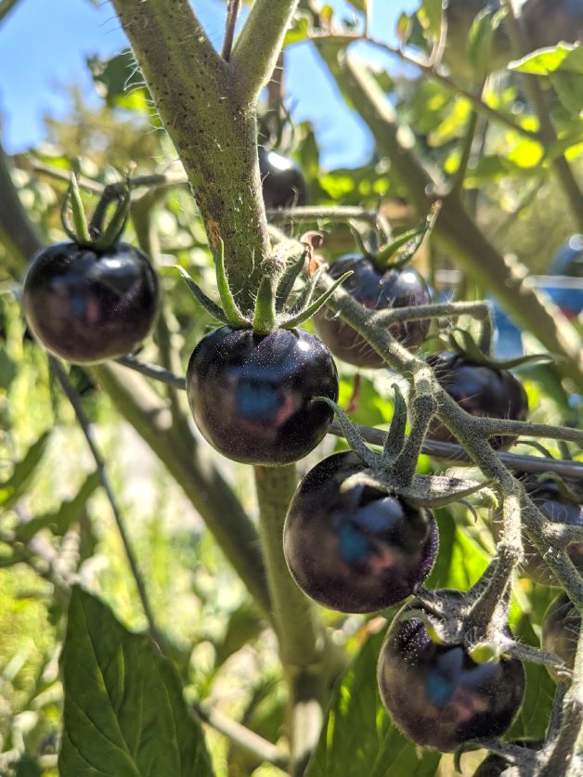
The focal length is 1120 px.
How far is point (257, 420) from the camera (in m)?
0.237
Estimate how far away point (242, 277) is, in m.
0.253
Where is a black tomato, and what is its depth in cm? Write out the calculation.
Location: (356, 540)
Opposite edges: (296, 492), (415, 589)
Apparent size = sqrt((415 - 296)**2 + (589 - 492)**2) = 154 px
Real size ~ 3.1 cm
Depth = focal length * real size / apparent size = 1120 * 3.1 / 154 = 22.5 cm
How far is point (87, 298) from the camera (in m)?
0.286
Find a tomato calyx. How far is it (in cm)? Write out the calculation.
Location: (400, 461)
Opposite edges: (313, 400), (491, 495)
Apparent size = sqrt((491 - 313)**2 + (495 - 400)**2) = 202 px
Real size ~ 4.1 cm
Depth = focal length * real size / apparent size = 1120 * 4.1 / 202 = 22.7 cm
